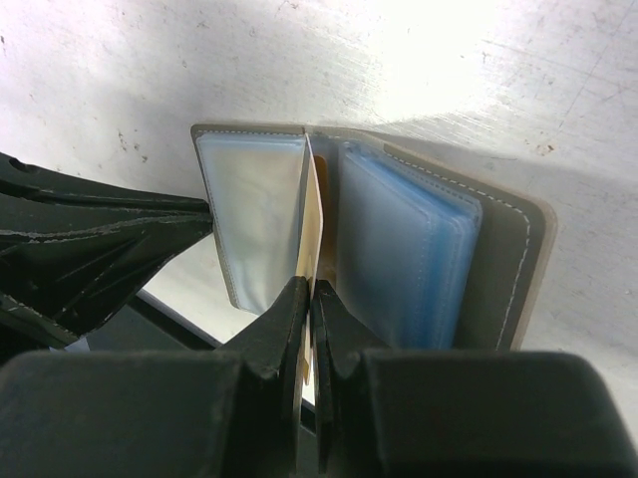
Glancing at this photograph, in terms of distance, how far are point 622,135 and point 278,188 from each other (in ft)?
0.374

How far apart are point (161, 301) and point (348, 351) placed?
235mm

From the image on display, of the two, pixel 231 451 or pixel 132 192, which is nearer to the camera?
pixel 231 451

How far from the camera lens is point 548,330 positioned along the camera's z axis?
13.8 centimetres

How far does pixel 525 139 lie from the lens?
0.114m

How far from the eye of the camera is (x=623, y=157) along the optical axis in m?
0.104

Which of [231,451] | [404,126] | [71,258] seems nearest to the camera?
[231,451]

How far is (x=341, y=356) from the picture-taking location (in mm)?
75

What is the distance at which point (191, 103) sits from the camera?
173 millimetres

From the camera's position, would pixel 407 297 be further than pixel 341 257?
No

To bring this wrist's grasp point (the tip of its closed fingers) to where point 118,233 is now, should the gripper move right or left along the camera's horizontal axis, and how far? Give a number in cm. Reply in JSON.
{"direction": "left", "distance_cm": 7.7}

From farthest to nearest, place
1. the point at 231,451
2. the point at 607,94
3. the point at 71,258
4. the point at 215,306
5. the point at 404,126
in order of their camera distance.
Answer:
1. the point at 215,306
2. the point at 71,258
3. the point at 404,126
4. the point at 607,94
5. the point at 231,451

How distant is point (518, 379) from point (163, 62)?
7.23 inches

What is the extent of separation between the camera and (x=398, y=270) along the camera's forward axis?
12.3 centimetres

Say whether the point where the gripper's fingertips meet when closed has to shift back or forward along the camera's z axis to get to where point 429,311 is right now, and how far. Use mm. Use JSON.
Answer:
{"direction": "back", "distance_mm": 32}

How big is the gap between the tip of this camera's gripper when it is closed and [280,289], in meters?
0.046

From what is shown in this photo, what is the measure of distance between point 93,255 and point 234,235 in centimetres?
6.1

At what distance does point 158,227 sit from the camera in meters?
0.170

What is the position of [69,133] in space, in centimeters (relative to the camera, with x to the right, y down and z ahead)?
(-15.0, -6.3, 23.5)

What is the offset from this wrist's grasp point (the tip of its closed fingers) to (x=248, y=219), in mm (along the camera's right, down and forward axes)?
(-28, -27, 30)

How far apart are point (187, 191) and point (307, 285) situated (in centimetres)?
10.2

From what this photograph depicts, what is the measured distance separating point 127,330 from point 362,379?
1.131 ft

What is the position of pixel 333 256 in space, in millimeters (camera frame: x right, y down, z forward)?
(7, 8, 161)

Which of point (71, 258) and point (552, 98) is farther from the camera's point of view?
point (71, 258)

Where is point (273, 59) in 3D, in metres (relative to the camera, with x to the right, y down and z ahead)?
(-0.016, -0.065, 0.142)

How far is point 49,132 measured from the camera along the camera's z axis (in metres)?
0.246

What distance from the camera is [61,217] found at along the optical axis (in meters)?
0.137
